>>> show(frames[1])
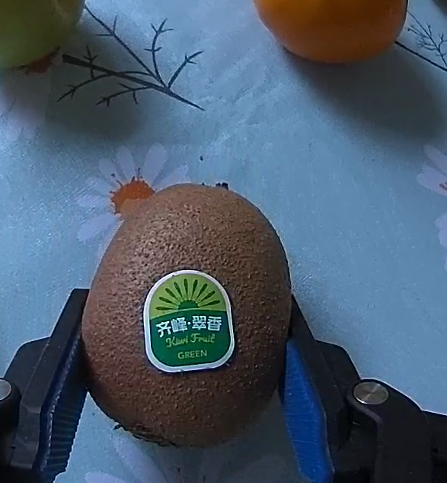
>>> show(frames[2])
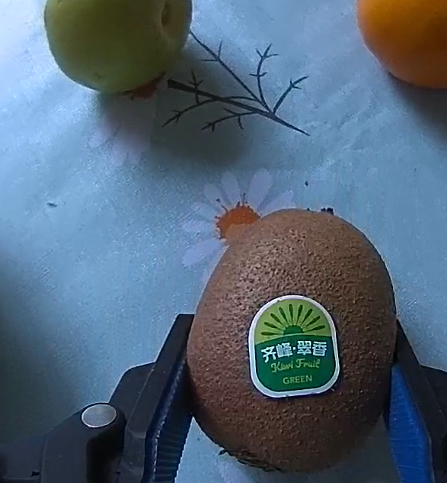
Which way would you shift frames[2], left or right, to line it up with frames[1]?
left
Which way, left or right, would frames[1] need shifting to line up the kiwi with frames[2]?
right
